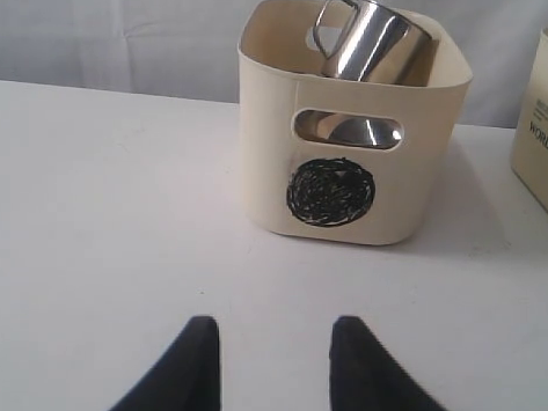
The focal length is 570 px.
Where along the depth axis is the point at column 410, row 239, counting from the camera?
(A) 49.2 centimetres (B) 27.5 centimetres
A
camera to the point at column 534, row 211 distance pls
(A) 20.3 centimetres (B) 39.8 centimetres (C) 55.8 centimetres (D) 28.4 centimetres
C
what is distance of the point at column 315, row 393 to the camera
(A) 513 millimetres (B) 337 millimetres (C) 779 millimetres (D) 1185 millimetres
B
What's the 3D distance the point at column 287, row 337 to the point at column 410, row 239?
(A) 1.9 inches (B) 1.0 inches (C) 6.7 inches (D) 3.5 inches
C
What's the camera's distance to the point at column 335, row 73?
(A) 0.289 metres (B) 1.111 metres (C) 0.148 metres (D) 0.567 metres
D
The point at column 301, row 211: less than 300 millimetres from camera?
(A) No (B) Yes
A
